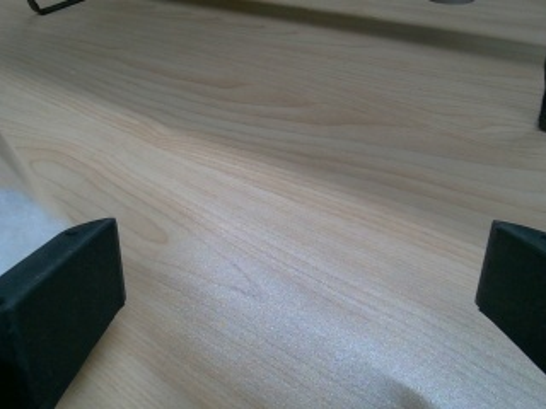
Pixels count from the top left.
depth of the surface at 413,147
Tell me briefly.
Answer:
The surface at 413,147 is at a depth of 26.8 cm.
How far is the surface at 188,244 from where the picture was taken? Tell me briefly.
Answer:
The camera sees the surface at 188,244 at a depth of 20.9 cm.
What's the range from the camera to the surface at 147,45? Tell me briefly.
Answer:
The distance between the lens and the surface at 147,45 is 42.0 cm.
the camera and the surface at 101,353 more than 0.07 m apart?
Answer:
Yes
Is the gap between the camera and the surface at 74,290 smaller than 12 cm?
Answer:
Yes
